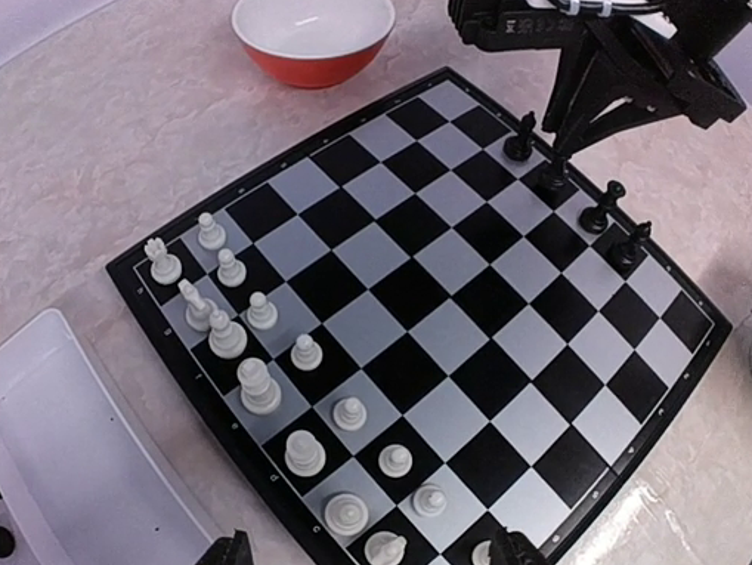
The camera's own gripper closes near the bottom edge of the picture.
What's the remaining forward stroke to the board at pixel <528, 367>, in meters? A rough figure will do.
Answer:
Looks like 0.16 m.
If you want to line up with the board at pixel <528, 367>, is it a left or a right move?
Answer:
From what I can see, right.
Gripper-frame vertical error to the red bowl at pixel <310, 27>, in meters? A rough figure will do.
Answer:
The gripper should go 0.12 m up.
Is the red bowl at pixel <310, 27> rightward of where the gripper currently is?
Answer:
No
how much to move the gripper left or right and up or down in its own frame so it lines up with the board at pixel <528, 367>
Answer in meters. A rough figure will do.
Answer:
It's 0.09 m right and 0.06 m down in the gripper's frame.
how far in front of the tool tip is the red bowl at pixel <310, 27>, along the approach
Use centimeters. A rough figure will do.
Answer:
About 37 cm, forward only.
